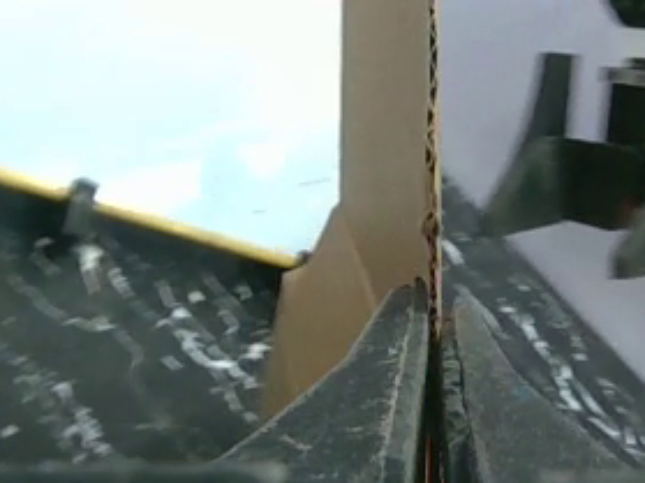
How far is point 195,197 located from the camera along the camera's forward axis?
550mm

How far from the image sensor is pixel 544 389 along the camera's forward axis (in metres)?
0.703

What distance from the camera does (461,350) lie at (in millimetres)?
113

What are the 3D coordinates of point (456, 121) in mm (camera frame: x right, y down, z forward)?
(141, -126, 938)

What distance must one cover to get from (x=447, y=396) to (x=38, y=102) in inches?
17.44

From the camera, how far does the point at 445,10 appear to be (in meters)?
0.926

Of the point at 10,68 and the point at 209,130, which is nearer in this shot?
the point at 10,68

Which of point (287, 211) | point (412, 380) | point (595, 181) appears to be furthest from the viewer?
point (287, 211)

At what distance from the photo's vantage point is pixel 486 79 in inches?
35.92

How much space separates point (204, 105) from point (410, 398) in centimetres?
48.4

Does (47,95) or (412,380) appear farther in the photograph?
(47,95)

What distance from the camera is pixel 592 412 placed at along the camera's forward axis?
0.723 meters

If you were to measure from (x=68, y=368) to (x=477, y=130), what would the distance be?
0.573 metres

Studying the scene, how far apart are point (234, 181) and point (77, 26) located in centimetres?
12.6

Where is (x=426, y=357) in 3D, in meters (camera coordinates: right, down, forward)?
(0.013, 0.015, 0.116)

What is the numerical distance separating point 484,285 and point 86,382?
40.1 centimetres

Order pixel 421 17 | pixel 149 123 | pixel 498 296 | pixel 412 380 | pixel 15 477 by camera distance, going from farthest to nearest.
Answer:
pixel 498 296 → pixel 149 123 → pixel 421 17 → pixel 412 380 → pixel 15 477

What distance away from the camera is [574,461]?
0.259 ft

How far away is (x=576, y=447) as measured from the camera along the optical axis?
8.3 cm

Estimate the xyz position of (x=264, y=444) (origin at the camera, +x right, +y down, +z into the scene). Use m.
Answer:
(-0.005, 0.019, 0.087)

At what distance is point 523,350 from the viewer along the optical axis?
734 mm

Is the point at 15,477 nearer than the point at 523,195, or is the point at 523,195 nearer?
the point at 15,477

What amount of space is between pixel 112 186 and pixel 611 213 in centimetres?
27.6
